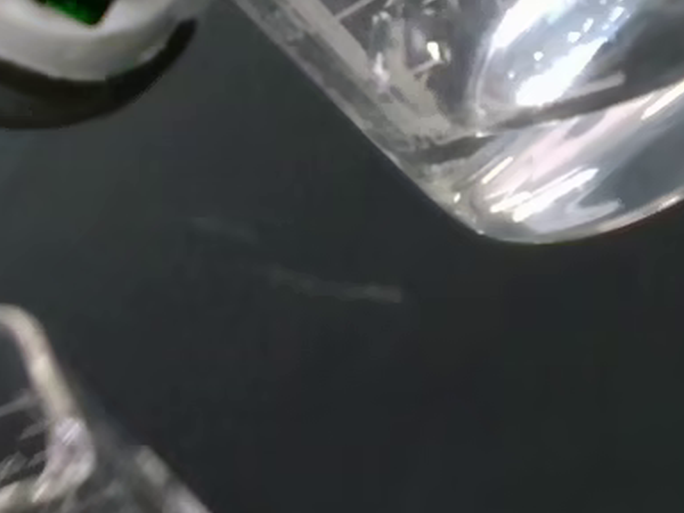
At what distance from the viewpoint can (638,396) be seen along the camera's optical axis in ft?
0.872

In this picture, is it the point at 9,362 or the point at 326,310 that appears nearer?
the point at 9,362

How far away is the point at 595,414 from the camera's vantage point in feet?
0.876

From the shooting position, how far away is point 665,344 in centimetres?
27.3

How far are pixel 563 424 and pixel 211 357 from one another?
0.123 m

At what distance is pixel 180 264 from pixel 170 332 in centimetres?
3.5

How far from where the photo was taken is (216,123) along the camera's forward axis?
0.458m

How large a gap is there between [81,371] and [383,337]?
116 mm

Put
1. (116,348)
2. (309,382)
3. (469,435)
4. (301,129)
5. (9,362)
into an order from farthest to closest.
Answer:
(301,129) > (116,348) > (309,382) > (469,435) > (9,362)

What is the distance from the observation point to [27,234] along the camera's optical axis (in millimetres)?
462

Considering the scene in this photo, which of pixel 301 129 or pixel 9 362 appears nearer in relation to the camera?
pixel 9 362

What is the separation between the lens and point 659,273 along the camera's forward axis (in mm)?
290

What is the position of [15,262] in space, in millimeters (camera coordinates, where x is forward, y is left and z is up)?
(449, 136, -3)

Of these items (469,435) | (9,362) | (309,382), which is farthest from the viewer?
(309,382)

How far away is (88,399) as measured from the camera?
35.8cm

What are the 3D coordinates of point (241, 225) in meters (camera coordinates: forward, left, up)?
(0.393, 0.036, 0.011)

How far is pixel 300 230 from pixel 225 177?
0.201ft

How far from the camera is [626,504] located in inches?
9.71

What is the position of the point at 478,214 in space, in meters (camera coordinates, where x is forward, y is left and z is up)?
(0.337, -0.042, 0.013)

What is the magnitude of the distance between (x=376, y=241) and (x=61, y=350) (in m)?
0.123

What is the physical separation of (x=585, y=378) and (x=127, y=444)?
0.140 meters

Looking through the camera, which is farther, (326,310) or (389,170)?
(389,170)

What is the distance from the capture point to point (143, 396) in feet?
1.139
